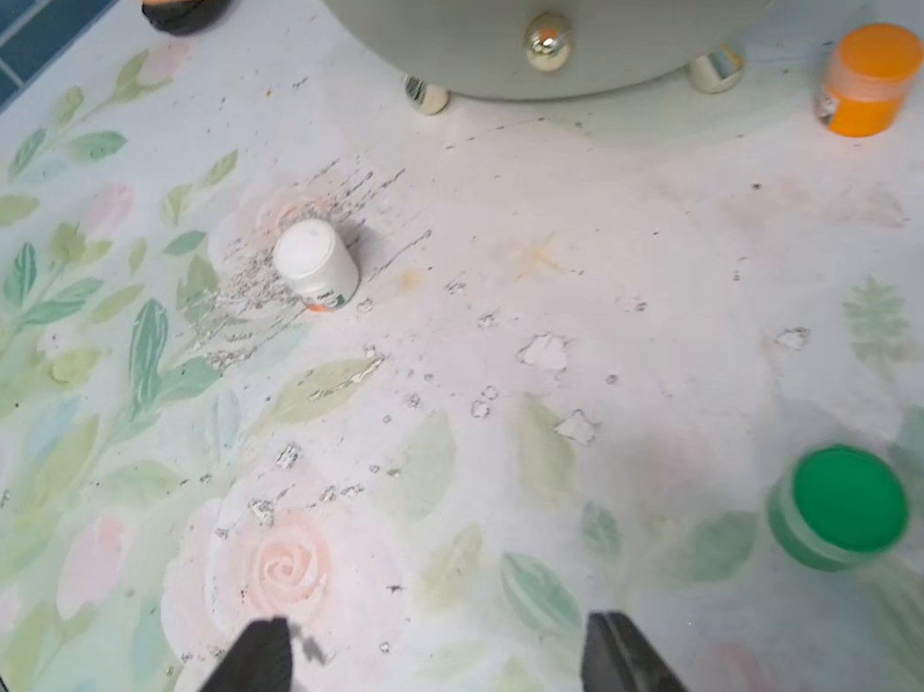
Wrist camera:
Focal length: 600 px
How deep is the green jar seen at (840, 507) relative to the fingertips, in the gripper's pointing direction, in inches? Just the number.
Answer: 3.2
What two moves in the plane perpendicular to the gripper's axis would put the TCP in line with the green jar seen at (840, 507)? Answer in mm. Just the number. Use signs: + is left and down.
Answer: -131, 52
